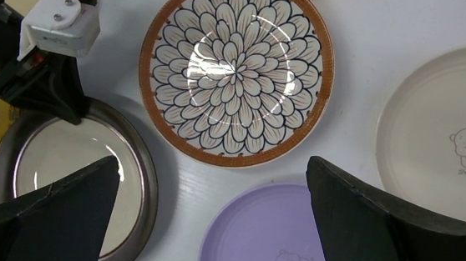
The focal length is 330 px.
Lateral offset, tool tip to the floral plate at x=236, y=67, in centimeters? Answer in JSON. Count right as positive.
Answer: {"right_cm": 1.9}
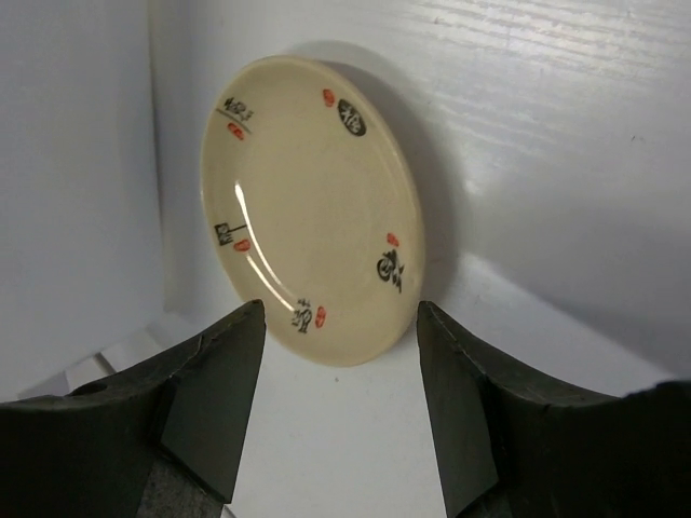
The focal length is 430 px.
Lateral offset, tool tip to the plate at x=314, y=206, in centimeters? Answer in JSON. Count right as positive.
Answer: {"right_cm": -1.5}
